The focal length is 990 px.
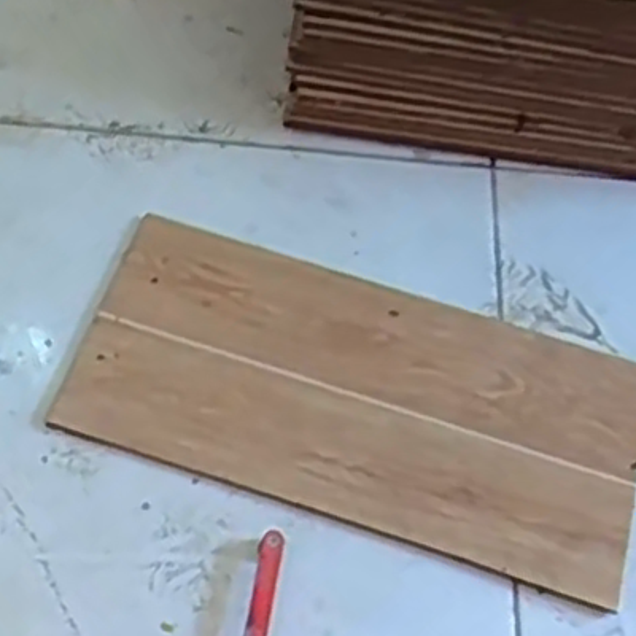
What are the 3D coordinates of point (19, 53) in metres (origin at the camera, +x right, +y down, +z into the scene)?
(-0.256, -0.226, 0.846)

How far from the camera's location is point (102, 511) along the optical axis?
0.648 m

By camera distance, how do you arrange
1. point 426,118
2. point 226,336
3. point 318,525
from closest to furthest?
1. point 318,525
2. point 226,336
3. point 426,118

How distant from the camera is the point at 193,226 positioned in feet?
2.522

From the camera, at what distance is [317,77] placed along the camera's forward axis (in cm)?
78.6

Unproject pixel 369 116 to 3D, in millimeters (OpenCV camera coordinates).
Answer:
(41, -162, 815)

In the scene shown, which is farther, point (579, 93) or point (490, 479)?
point (579, 93)

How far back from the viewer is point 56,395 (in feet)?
2.232

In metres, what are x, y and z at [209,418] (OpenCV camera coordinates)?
(-0.076, 0.070, 0.679)

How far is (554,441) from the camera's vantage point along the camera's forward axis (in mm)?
703

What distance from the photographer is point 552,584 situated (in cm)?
65.0

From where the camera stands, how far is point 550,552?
65.9cm

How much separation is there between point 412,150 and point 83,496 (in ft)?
1.292

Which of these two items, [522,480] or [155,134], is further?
[155,134]

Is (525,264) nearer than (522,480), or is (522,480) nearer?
(522,480)

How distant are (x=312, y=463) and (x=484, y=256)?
237 millimetres

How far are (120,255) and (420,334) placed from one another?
23.3 cm

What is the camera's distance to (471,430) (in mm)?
694

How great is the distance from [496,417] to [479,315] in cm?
8.8

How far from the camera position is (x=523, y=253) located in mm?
791

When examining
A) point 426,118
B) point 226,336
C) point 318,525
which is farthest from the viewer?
point 426,118

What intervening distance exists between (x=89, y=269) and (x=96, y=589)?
0.793 feet

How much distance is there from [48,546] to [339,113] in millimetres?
409
